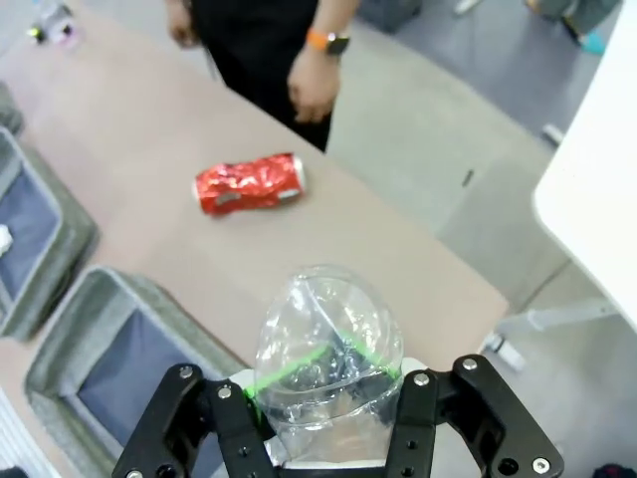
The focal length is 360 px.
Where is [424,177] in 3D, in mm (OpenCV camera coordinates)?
(430, -288, 1417)

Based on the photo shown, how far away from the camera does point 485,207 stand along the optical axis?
4.491 feet

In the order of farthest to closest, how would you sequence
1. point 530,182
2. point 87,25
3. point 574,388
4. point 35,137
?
1. point 530,182
2. point 574,388
3. point 87,25
4. point 35,137

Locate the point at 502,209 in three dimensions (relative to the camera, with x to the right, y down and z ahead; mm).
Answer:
(754, -162, 1364)

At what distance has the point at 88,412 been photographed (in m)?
0.375

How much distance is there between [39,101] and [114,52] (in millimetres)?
188

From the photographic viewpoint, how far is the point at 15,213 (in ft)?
1.502

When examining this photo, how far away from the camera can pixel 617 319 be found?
1.187 m

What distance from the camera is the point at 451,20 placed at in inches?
67.03

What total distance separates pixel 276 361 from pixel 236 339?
0.311 meters

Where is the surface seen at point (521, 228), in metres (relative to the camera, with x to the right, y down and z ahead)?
(0.831, -0.085, 1.339)

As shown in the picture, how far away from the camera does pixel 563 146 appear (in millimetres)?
460

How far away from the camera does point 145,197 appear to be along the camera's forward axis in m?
0.456

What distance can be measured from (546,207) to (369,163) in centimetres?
105.4

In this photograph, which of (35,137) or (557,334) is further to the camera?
(557,334)

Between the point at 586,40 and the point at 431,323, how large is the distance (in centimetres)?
251.3

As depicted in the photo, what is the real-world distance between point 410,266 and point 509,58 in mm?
1858

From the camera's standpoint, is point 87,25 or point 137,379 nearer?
point 137,379

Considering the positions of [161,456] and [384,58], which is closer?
[161,456]

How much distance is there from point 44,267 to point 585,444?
5.885 ft

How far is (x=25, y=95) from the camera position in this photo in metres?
0.541

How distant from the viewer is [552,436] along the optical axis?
1.083 m

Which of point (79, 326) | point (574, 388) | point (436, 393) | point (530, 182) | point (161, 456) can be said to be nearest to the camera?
point (161, 456)
